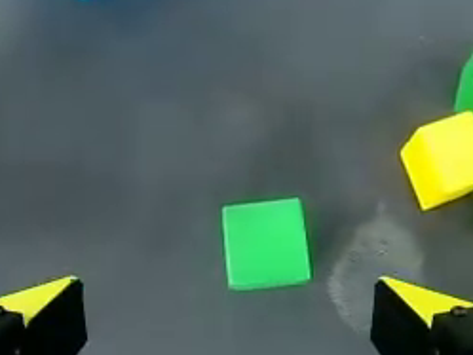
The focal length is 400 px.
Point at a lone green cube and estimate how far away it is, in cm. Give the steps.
Location: (264, 243)
Opposite edges: (261, 203), (270, 287)
Apparent size = √((270 − 261)² + (287 − 203)²) = 84 px
Actual size ≈ 2.9 cm
Distance from the camera = focal length × actual size / apparent size = 400 × 2.9 / 84 = 13.8 cm
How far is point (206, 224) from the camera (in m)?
0.170
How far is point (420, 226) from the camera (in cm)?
16.1
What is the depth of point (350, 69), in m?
0.195
